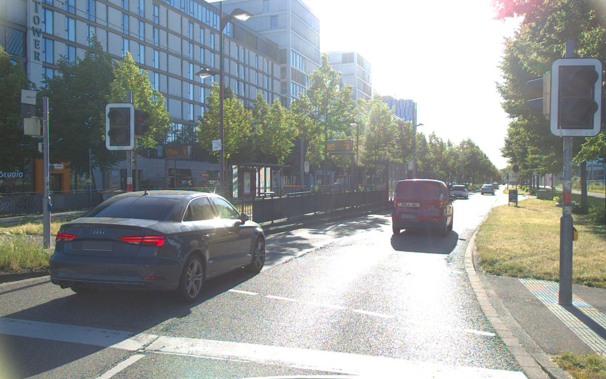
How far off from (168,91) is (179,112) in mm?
3422

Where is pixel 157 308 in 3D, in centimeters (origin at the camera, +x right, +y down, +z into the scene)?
(-173, 135, 589)

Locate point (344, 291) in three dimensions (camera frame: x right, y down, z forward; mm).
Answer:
(544, 1483, 7508)

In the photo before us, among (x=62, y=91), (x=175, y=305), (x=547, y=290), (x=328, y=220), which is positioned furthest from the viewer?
(x=62, y=91)

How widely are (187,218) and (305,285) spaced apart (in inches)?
85.8

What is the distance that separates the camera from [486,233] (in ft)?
49.1

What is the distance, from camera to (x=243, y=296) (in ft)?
23.1

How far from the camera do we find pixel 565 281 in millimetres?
8585

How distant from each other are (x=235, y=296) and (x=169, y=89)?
68975 millimetres

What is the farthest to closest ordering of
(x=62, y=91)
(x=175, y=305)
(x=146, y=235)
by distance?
(x=62, y=91)
(x=175, y=305)
(x=146, y=235)

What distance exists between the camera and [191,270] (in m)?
6.58

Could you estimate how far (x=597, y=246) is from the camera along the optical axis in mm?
12606

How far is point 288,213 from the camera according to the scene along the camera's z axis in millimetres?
19154

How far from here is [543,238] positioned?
14.0 m

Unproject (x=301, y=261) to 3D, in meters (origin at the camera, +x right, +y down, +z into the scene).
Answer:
(-0.13, 1.49, 10.68)

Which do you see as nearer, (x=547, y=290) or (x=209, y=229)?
(x=209, y=229)

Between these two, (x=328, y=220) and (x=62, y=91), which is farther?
(x=62, y=91)

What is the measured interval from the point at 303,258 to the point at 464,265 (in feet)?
11.0

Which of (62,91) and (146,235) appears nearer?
(146,235)

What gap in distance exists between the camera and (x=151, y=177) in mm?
68212

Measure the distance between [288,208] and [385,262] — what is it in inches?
351

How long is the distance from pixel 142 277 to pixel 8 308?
6.28 feet

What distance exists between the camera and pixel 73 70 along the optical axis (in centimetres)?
3957
